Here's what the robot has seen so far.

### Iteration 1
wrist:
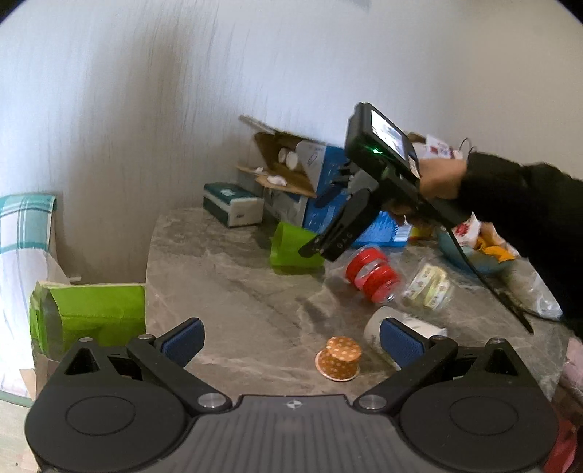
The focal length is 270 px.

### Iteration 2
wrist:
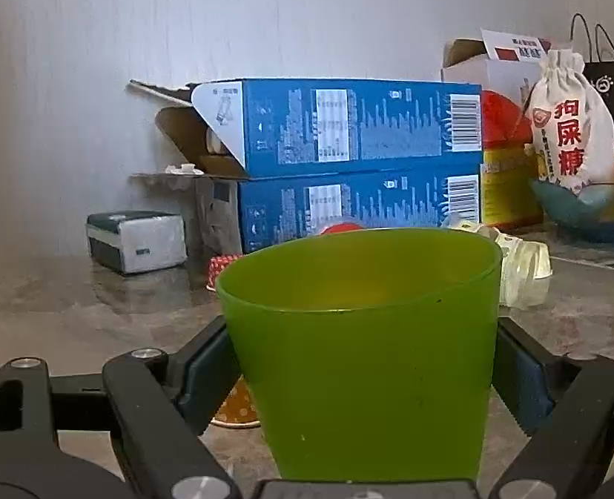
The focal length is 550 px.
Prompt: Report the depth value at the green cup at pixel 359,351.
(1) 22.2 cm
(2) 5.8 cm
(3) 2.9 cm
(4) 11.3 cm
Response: 4

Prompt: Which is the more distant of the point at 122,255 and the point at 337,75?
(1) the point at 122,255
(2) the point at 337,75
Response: 2

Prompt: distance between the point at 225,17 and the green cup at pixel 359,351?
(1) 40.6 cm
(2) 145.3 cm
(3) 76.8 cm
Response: 3

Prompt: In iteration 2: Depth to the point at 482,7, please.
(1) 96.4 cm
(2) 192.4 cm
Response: 1

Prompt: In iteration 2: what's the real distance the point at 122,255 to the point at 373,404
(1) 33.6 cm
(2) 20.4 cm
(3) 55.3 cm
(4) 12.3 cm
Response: 3

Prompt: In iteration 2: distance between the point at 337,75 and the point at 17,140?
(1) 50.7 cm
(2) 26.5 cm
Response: 1

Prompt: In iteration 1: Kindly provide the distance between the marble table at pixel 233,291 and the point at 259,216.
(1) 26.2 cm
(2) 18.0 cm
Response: 1

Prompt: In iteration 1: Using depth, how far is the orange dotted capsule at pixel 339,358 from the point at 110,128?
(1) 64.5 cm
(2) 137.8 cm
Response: 1

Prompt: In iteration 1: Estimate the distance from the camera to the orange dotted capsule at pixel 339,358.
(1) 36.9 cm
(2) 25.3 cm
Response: 2

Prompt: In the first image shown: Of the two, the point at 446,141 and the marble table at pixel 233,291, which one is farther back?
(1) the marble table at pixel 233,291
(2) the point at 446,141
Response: 2

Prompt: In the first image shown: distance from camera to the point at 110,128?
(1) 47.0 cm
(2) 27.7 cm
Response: 1

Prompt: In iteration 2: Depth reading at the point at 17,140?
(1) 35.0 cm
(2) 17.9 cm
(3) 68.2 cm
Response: 3

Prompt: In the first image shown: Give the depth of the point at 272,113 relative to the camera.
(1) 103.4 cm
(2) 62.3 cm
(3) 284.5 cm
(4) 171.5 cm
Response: 2

